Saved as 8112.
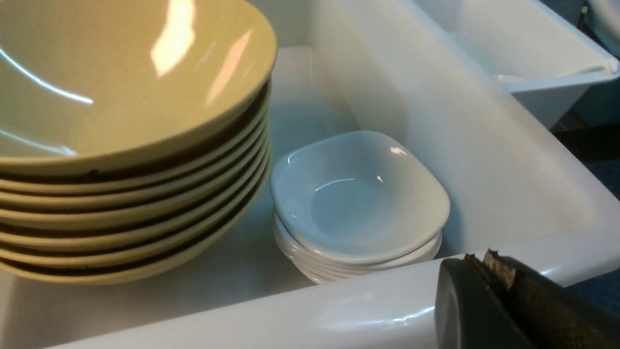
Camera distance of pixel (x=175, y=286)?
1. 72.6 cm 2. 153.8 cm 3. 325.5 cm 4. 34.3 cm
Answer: 4
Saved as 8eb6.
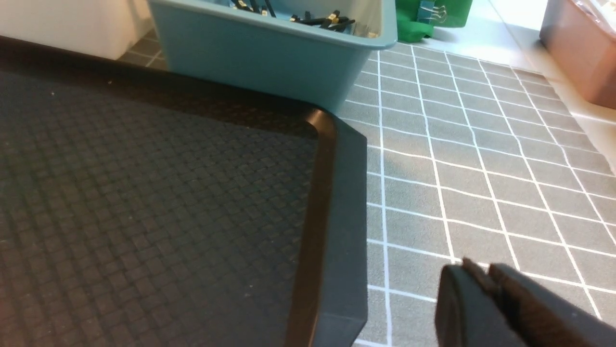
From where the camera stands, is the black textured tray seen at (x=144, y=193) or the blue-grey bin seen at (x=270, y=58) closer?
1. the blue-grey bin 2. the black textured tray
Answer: 2
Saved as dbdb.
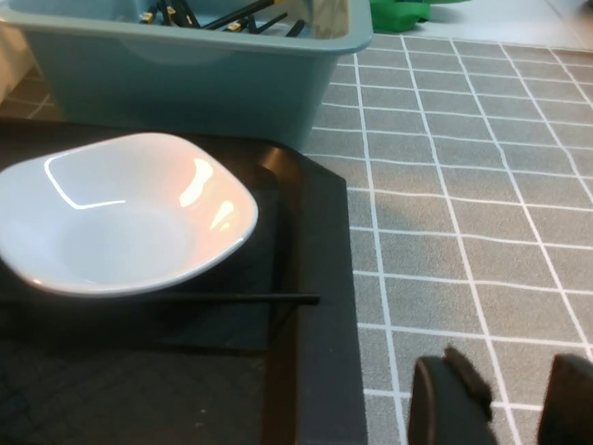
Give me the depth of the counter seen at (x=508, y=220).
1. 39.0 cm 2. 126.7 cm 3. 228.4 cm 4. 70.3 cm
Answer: 1
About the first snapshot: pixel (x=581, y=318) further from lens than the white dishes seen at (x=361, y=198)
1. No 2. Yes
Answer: 1
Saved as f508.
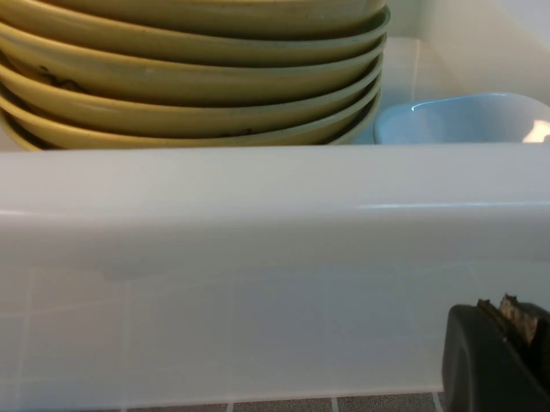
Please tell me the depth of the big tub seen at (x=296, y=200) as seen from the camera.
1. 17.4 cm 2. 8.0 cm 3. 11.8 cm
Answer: 3
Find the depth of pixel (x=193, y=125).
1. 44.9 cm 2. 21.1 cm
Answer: 2
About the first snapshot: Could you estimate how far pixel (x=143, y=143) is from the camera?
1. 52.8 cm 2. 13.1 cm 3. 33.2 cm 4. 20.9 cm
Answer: 4
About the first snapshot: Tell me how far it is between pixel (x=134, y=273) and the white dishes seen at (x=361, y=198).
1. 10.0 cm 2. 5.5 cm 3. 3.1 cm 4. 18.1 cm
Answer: 4
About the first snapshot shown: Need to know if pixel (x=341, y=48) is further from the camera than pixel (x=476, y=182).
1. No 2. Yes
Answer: 2
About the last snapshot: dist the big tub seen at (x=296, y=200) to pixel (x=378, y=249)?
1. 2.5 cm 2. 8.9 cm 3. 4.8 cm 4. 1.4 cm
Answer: 1
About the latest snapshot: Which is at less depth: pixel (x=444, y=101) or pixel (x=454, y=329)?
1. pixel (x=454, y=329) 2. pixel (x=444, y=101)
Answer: 1
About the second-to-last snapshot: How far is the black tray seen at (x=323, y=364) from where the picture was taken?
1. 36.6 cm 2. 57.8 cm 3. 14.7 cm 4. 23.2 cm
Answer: 4
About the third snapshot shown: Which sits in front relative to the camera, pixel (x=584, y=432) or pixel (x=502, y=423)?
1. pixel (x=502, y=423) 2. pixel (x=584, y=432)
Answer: 2
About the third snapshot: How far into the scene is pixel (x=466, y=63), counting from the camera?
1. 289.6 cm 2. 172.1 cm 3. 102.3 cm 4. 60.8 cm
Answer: 4
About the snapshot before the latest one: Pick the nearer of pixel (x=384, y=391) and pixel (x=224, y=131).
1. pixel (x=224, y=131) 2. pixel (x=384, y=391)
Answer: 2
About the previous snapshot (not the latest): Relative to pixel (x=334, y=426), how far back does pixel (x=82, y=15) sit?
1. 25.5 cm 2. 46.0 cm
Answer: 1
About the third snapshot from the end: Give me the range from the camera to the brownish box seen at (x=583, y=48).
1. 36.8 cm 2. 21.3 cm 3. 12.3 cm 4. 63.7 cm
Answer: 4
